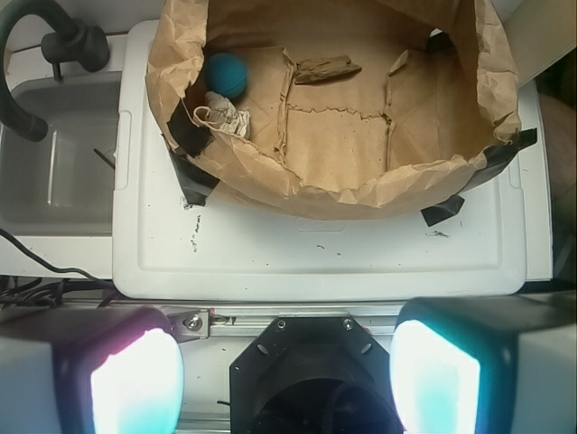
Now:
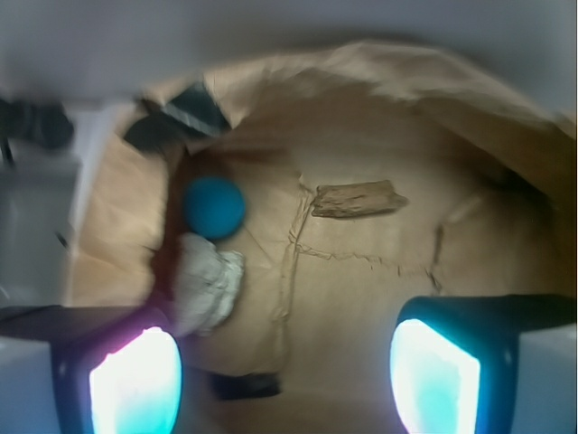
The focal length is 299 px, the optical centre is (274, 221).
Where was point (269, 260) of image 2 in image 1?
[268, 116]
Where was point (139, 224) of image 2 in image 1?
[195, 29]
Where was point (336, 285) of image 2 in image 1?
[317, 128]
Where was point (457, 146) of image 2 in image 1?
[389, 25]
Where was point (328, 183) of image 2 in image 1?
[303, 59]
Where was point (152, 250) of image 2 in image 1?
[202, 44]
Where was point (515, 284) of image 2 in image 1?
[444, 115]
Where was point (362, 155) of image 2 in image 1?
[326, 40]
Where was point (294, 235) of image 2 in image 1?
[284, 95]
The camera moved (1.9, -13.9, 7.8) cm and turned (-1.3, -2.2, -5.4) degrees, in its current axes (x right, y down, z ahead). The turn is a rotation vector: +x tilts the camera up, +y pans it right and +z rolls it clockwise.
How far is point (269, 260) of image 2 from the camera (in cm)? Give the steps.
Same point in image 1: (268, 116)
Lens distortion: small
With the camera's turn undone = (268, 116) rotated by (1.3, 2.2, 5.4) degrees = (290, 109)
Shift in y = 109 − 260 = -151 px
Pixels from centre = 109 − 221 = -112 px
Depth = (focal length × move down − pixels from centre × move ahead) ÷ shift = (299 × (-13.9) − (-112) × 7.8) ÷ (-151) = (-4156.1 − (-873.6)) ÷ (-151) = -3282.5 ÷ (-151) = 21.7 cm
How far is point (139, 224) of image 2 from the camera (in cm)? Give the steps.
Same point in image 1: (195, 29)
Lens distortion: too large to triangulate
Depth ≈ 11.4 cm
